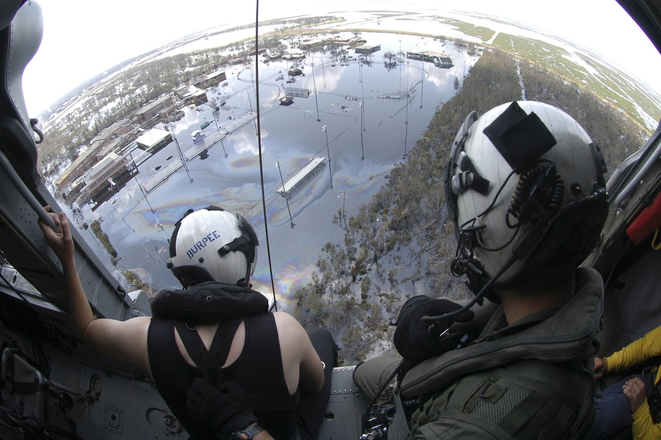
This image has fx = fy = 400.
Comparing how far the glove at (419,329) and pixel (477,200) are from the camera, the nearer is pixel (477,200).
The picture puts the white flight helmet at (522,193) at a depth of 53 cm.
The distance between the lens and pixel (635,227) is 99 cm.
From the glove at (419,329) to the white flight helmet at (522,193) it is 31 cm.
